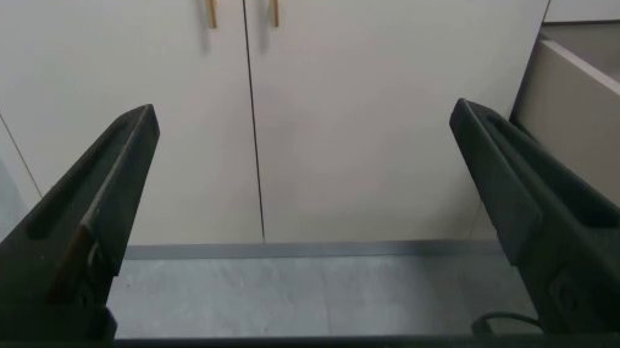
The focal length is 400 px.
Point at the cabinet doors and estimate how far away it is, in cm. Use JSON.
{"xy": [376, 55], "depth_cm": 55.4}
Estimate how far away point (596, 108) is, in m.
0.473
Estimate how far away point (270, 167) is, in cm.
67.9
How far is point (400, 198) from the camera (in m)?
0.727
